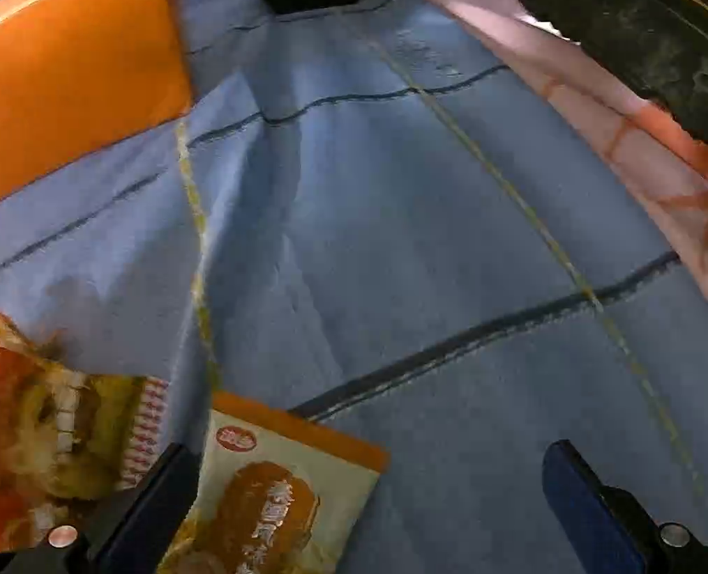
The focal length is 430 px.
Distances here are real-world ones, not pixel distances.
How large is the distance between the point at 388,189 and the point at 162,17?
0.168 metres

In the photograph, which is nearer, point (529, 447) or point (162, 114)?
point (529, 447)

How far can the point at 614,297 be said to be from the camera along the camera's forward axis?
0.163 metres

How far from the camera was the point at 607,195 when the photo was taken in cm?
20.1

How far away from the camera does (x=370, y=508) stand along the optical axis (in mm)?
119

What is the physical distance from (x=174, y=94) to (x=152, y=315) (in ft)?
0.517

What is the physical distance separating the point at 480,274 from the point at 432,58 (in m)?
0.204

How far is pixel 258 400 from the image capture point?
14.1 cm

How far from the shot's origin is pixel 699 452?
0.395 ft

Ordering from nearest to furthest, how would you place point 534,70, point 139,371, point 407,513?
point 407,513, point 139,371, point 534,70

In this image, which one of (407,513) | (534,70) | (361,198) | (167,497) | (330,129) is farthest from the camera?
(534,70)

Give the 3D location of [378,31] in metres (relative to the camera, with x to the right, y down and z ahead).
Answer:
(0.018, -0.220, 0.321)

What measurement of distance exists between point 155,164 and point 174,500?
0.196 metres

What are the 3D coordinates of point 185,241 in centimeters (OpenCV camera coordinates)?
(-7.7, -2.2, 18.6)

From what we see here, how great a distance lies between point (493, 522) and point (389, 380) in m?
0.059

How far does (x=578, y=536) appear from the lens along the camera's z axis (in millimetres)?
75

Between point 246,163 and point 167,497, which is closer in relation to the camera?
point 167,497

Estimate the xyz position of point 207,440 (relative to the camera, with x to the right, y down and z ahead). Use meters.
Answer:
(-0.050, 0.051, 0.132)

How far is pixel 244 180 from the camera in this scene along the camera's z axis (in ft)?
0.683

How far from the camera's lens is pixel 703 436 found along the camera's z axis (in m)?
0.124

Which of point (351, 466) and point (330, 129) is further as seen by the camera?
point (330, 129)

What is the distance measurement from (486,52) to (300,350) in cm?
28.0

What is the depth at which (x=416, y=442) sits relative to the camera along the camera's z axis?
5.15 inches
